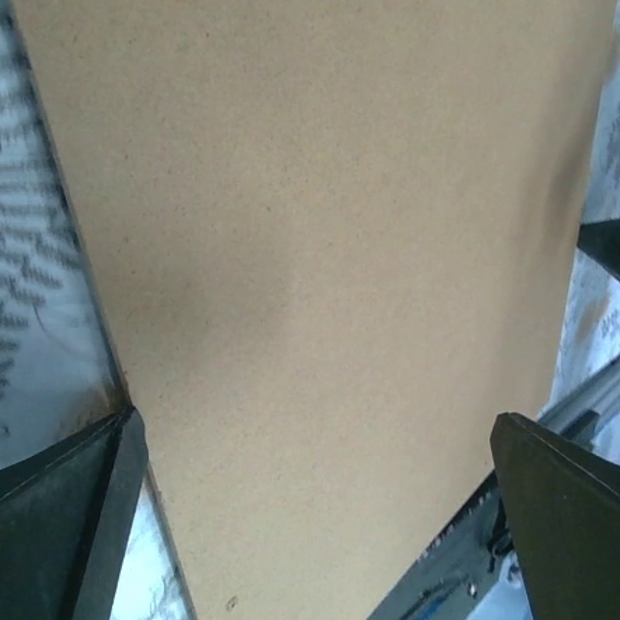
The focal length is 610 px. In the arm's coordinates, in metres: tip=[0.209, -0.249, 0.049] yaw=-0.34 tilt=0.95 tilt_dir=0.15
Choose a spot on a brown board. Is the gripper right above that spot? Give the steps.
Brown board: pixel (323, 150)
Going straight down, the gripper lands at: (218, 371)
Error right in the image ~ 0.044 m
Error up in the image ~ 0.054 m
Image right, in the arm's axes = (cos(yaw), sin(yaw)) = (cos(-0.34), sin(-0.34)) = (0.943, -0.333)
Image up, in the arm's axes = (-sin(yaw), cos(yaw)) = (0.333, 0.943)
Move = error right * image right + error up * image up = 0.044 * (0.943, -0.333) + 0.054 * (0.333, 0.943) = (0.059, 0.036) m
Target = tip + move = (0.209, -0.249) + (0.059, 0.036) = (0.268, -0.213) m
Distance to move = sqrt(0.059**2 + 0.036**2) = 0.069 m
Lined up (within 0.02 m)? 0.069 >= 0.02, so no
